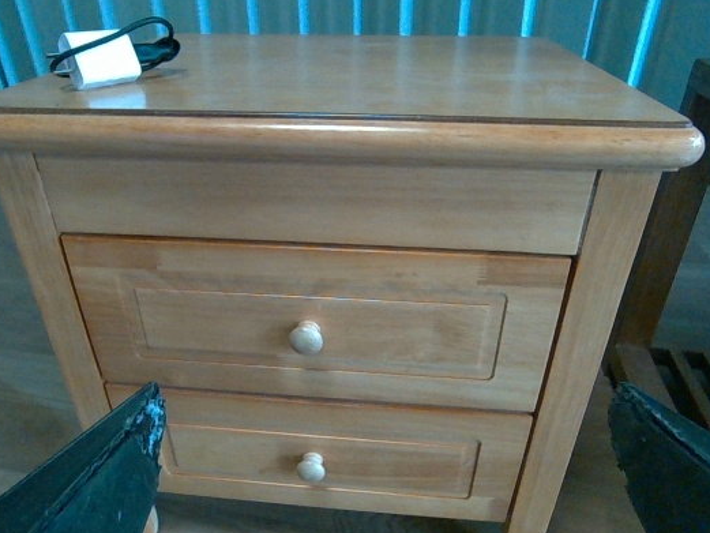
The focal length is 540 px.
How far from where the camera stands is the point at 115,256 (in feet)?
1.301

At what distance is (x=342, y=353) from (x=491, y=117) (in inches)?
8.18

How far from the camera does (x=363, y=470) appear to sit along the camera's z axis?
500 millimetres

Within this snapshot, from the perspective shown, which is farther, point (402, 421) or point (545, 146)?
point (402, 421)

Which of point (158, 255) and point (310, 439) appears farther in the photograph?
point (310, 439)

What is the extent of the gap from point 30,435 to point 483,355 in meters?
0.664

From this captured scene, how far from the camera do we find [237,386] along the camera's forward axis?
1.495 ft

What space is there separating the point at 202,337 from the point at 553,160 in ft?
0.945

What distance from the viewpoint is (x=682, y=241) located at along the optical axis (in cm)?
73.3

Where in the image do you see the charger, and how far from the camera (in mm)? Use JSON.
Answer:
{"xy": [101, 59], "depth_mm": 382}

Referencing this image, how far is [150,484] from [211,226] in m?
0.301

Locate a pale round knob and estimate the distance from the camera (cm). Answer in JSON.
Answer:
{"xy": [305, 338], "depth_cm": 40.2}

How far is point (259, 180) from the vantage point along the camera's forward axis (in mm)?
354

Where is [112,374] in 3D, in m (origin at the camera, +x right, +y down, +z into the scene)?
(-0.210, 0.093, 0.458)

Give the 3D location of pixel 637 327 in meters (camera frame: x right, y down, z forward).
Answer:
(0.416, 0.091, 0.814)

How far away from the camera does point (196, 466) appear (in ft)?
1.696

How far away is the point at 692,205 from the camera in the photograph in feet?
2.310

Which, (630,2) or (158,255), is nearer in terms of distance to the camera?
(158,255)

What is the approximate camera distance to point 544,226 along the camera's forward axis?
359mm
